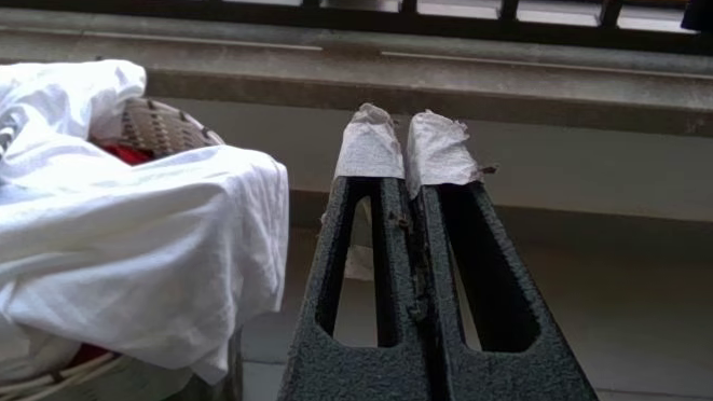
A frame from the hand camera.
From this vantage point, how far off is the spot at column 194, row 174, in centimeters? 52.4 centimeters.
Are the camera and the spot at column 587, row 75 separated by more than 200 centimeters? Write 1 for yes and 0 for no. 0
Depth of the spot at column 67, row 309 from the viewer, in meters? 0.488 meters.
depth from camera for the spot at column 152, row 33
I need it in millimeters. 949 millimeters.
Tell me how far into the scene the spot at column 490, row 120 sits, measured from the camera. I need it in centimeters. 91.3 centimeters.
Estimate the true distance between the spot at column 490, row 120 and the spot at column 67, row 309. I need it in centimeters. 59.7 centimeters.
